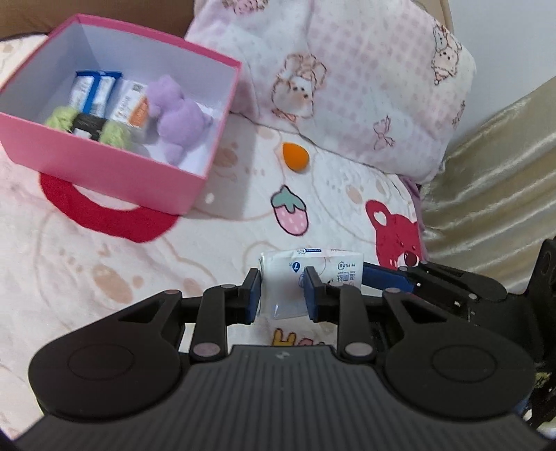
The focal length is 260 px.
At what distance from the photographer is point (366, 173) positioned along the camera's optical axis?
54.6cm

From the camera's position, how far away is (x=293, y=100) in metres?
0.41

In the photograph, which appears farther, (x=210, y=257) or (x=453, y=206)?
(x=453, y=206)

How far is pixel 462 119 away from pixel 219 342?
3.240ft

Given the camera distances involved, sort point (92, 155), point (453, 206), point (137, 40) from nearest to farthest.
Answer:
point (92, 155) < point (137, 40) < point (453, 206)

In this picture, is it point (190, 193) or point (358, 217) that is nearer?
point (190, 193)

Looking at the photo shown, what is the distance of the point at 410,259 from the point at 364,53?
0.43 meters

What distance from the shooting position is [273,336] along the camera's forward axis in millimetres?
301

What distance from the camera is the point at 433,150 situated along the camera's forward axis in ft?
1.77

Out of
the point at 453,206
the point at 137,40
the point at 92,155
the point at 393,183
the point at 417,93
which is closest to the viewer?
the point at 92,155

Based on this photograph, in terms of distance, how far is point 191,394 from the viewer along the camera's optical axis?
4.3cm

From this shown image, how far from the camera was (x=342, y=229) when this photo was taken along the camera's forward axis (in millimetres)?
446

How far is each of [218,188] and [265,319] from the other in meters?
0.19

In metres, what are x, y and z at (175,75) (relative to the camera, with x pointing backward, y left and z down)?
(-0.331, 0.161, -0.211)

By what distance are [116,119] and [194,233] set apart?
0.609 feet

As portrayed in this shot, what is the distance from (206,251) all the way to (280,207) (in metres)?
0.14

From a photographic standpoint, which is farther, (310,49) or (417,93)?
(417,93)

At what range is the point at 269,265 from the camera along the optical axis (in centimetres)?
15.5

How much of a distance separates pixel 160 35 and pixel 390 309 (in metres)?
0.39

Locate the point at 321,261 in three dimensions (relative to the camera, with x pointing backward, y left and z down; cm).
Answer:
(-16.4, -2.6, 3.0)

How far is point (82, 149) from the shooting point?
186 mm

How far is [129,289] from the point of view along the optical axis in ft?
0.77

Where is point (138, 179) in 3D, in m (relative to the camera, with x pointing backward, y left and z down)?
(-0.232, 0.143, -0.035)
